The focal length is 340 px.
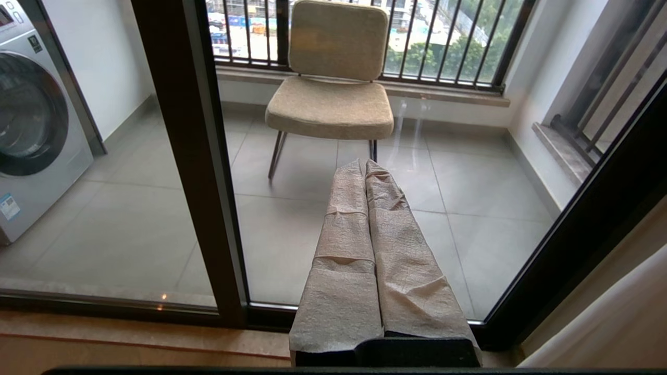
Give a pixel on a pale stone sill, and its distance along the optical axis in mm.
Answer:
(105, 333), 1068 mm

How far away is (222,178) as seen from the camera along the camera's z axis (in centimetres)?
76.4

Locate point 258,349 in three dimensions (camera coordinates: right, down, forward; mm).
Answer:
(-240, 498, 1102)

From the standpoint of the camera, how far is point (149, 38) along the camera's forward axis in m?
0.549

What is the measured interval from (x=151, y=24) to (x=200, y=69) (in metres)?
0.096

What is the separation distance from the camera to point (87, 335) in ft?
3.461

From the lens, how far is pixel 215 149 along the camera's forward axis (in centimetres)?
70.8

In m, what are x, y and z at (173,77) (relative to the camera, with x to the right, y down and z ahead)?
(-0.275, -0.203, 0.589)

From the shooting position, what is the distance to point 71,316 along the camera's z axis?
107.3cm

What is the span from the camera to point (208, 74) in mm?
630

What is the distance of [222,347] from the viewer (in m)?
1.091

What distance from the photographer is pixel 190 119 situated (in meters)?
0.640
